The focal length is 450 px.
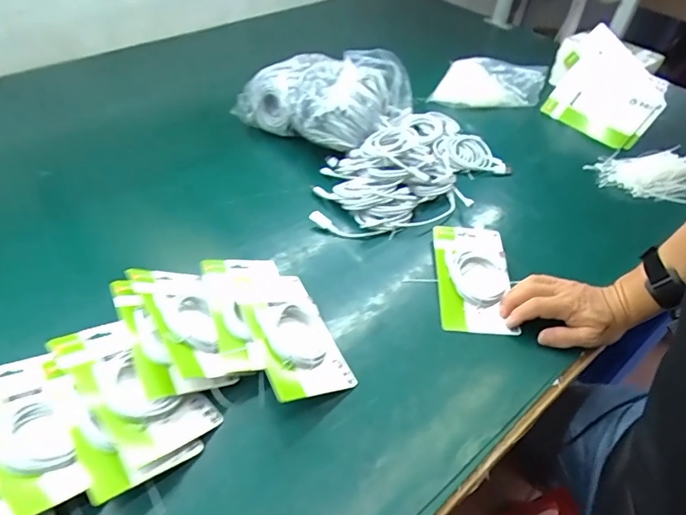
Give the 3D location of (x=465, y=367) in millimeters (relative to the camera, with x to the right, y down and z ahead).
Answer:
(147, 132, 540)

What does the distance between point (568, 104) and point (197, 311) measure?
88.8cm

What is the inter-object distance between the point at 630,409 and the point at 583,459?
99mm

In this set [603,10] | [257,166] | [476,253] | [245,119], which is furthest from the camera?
[603,10]

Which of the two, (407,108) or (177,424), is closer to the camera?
(177,424)

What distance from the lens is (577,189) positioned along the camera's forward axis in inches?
32.67

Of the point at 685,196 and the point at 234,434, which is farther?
the point at 685,196

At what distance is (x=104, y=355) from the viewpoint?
0.497 meters

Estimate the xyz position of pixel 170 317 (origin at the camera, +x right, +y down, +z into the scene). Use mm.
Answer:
(-206, 71, 538)

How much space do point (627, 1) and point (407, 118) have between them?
0.692m

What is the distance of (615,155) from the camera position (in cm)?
87.4

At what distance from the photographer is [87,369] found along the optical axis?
1.579 feet

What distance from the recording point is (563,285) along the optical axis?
57.9 centimetres

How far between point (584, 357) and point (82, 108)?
1229mm

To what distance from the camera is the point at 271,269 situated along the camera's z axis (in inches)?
24.18

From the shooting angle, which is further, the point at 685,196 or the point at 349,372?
the point at 685,196

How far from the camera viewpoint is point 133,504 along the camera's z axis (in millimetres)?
420

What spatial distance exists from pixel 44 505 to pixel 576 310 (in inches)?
22.87

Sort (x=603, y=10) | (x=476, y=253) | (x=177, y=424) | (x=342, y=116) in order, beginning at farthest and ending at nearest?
(x=603, y=10) → (x=342, y=116) → (x=476, y=253) → (x=177, y=424)

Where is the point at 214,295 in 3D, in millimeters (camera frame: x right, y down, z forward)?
(-158, 47, 552)

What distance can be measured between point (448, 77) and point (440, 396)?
0.769 metres

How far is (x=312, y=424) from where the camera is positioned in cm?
48.5

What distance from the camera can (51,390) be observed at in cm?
46.1
